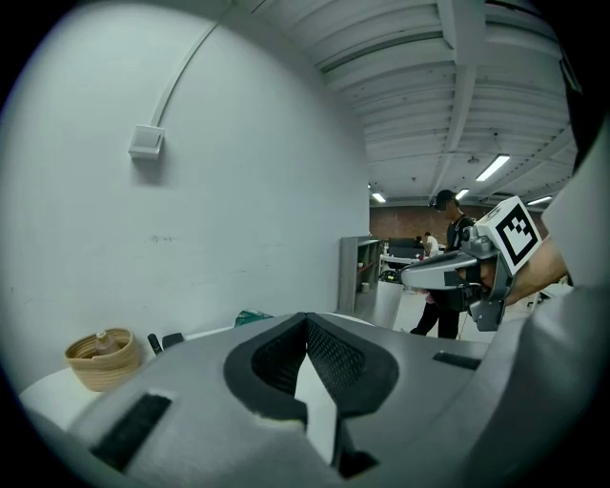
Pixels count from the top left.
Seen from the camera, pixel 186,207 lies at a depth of thirty-six centimetres.
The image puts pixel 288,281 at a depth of seventy-two centimetres.
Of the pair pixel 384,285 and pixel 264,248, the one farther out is pixel 384,285.
